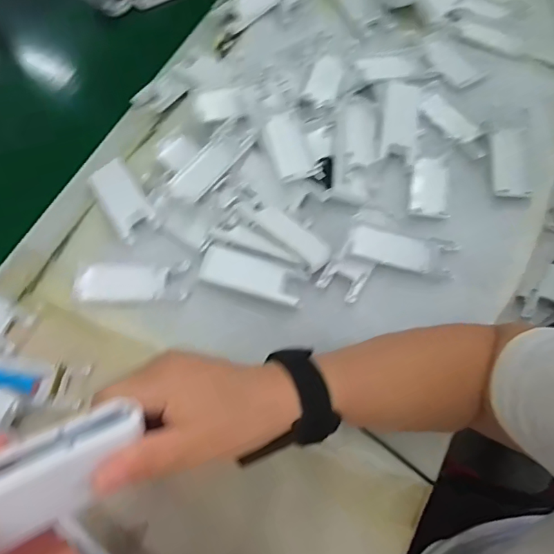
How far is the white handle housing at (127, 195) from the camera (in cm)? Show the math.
Opposite edges: (90, 175), (133, 241)
Actual size ~ 8.0 cm
Apparent size = sqrt((133 - 90)**2 + (241 - 175)**2) = 79 px
Focal length ~ 480 px
Depth = focal length * actual size / apparent size = 480 * 8.0 / 79 = 48.6 cm
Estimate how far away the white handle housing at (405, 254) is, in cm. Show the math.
Opposite edges: (347, 246), (449, 270)
Actual size ~ 9.9 cm
Apparent size = sqrt((449 - 347)**2 + (270 - 246)**2) = 105 px
Depth = focal length * actual size / apparent size = 480 * 9.9 / 105 = 45.3 cm
